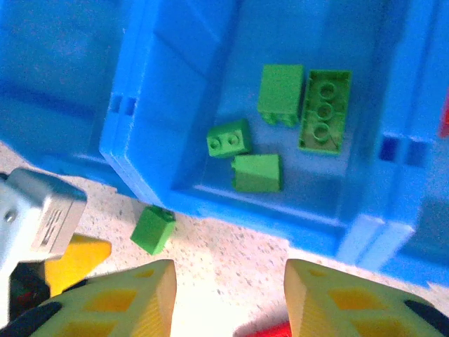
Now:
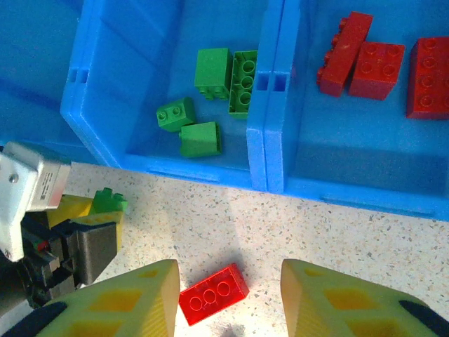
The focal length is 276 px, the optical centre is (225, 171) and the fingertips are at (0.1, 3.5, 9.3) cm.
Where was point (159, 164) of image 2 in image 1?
[211, 208]
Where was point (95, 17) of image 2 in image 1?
[146, 28]
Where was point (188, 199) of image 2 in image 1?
[237, 239]
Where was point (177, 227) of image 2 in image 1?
[222, 269]
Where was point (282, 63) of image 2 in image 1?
[423, 126]
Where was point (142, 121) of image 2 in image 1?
[190, 150]
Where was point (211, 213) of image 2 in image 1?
[264, 258]
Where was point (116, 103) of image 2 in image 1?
[164, 134]
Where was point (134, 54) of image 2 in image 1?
[187, 69]
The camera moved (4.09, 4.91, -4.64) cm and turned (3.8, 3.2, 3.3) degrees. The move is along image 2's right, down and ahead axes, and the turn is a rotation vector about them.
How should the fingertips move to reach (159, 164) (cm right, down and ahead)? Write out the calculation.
Same point in image 1: (211, 208)
Lens distortion: small
Without the rotation = (211, 208) rotated by (-3.8, -3.2, -3.3) degrees = (198, 228)
Parallax in y = 228 − 164 = 64 px
Pixels from centre = 228 − 171 = 57 px
Depth = (focal length × move down − pixels from centre × move ahead) / parallax = (276 × 4.91 − 57 × (-4.64)) / 64 = (1355.16 − (-264.48)) / 64 = 1619.64 / 64 = 25.3 cm
Right of the camera = (x − centre x) × depth / focal length = (159 − 225) × 25.3 / 276 = -6.0 cm
Down from the camera = (y − centre y) × depth / focal length = (164 − 171) × 25.3 / 276 = -0.6 cm
Offset = (right, down, depth) − fingertips = (-6.0, -0.6, 25.3) − (0.1, 3.5, 9.3) = (-6.1, -4.1, 16.0) cm
Between the fingers? no
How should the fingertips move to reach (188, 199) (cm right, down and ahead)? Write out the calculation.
Same point in image 1: (237, 239)
Lens distortion: small
Without the rotation = (237, 239) rotated by (-3.8, -3.2, -3.3) degrees = (226, 258)
Parallax in y = 258 − 199 = 59 px
Pixels from centre = 258 − 171 = 87 px
Depth = (focal length × move down − pixels from centre × move ahead) / parallax = (276 × 4.91 − 87 × (-4.64)) / 59 = (1355.16 − (-403.68)) / 59 = 1758.84 / 59 = 29.8 cm
Right of the camera = (x − centre x) × depth / focal length = (188 − 225) × 29.8 / 276 = -4.0 cm
Down from the camera = (y − centre y) × depth / focal length = (199 − 171) × 29.8 / 276 = 3.0 cm
Offset = (right, down, depth) − fingertips = (-4.0, 3.0, 29.8) − (0.1, 3.5, 9.3) = (-4.1, -0.5, 20.5) cm
Between the fingers? no
